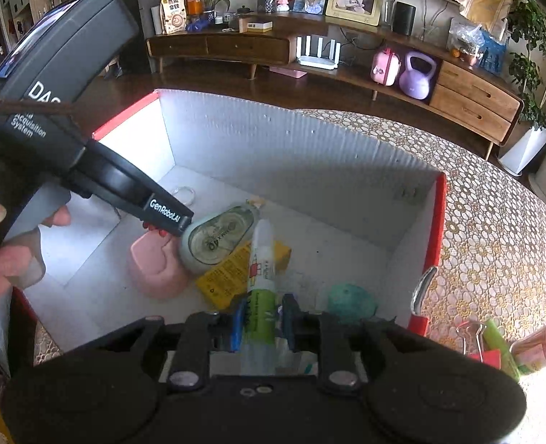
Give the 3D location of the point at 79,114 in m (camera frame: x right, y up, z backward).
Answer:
(-1.351, 0.783, -1.418)

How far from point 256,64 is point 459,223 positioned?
1.587m

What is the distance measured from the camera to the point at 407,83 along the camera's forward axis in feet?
3.626

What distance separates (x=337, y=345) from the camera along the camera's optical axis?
70mm

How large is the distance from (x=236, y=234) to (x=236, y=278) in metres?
0.044

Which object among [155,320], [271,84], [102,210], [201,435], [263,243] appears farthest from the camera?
[271,84]

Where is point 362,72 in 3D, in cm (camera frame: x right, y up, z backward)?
(50.1, 84.5, -128.2)

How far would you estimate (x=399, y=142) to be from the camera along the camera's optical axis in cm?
34.4

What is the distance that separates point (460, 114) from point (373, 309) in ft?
4.547

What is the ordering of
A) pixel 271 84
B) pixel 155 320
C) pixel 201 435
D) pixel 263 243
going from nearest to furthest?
1. pixel 201 435
2. pixel 155 320
3. pixel 263 243
4. pixel 271 84

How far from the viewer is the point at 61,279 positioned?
0.193m

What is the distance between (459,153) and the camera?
0.345 m

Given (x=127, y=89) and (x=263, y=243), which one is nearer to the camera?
(x=263, y=243)

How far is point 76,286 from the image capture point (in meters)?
0.198

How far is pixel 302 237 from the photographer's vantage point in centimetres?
23.4

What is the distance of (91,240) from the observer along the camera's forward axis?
0.218 metres

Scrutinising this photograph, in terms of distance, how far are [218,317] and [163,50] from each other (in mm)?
2025

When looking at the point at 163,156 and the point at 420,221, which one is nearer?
the point at 420,221

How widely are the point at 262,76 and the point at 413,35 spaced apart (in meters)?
0.973

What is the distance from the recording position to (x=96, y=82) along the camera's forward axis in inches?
69.78

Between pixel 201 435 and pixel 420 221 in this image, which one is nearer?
pixel 201 435

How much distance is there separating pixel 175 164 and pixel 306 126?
0.560 feet

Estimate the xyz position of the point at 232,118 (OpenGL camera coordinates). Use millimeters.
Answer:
(-34, 89, -215)
